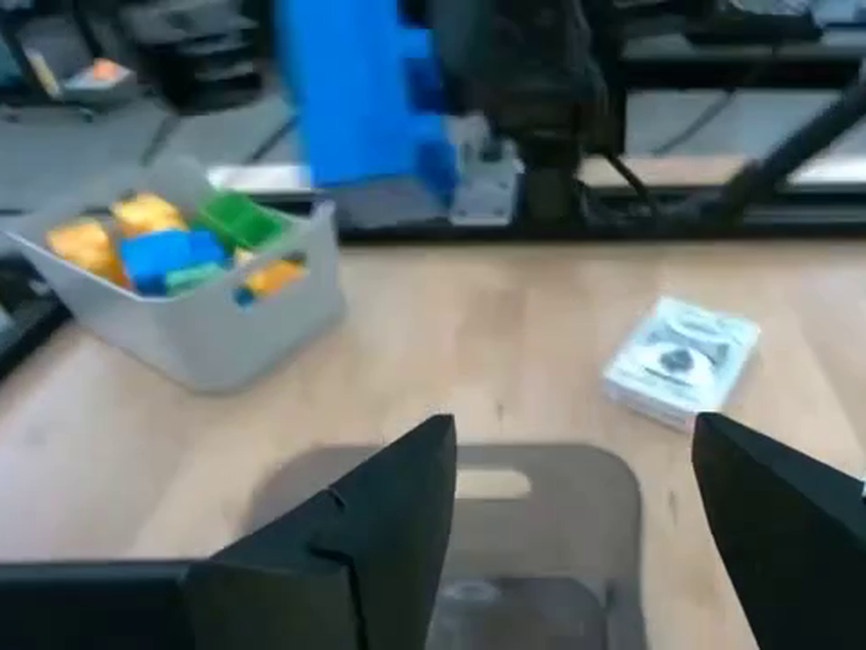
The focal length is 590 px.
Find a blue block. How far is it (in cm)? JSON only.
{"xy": [157, 253], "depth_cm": 37.8}
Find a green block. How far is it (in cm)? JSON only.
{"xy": [246, 224], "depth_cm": 41.5}
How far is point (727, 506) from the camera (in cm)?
9.2
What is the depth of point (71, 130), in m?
3.297
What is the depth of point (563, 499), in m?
0.231
